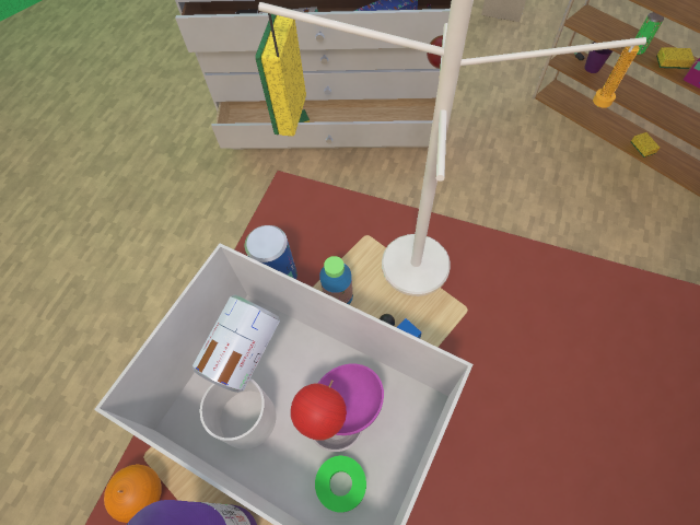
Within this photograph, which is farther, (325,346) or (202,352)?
(325,346)

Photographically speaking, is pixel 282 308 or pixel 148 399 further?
pixel 282 308

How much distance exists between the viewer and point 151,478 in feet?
2.117

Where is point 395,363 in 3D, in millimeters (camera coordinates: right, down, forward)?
(69, 154, 722)

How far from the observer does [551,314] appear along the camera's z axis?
0.785m

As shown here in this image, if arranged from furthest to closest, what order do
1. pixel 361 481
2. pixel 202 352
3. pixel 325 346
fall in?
pixel 325 346, pixel 361 481, pixel 202 352

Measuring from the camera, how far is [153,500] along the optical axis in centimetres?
63.8

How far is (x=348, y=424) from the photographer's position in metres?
0.665

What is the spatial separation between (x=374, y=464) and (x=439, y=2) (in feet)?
4.981

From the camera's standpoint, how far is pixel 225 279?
0.726 metres

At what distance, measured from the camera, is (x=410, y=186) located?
1.940m

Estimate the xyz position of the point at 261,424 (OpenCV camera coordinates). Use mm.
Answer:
(-120, 222, 648)

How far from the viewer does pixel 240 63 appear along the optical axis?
166.8 centimetres

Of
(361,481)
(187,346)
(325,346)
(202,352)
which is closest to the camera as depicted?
(202,352)

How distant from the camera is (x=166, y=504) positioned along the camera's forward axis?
0.454m

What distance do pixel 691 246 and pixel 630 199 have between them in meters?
0.272

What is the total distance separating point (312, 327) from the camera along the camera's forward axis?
0.786m

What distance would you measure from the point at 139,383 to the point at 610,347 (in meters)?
0.704

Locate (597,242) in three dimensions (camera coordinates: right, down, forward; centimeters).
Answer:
(93.0, -7.6, 178.5)

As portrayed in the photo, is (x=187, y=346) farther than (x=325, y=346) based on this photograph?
No

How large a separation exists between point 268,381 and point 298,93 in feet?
1.420

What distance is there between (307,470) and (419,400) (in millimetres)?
193

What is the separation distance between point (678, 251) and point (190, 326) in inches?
70.83
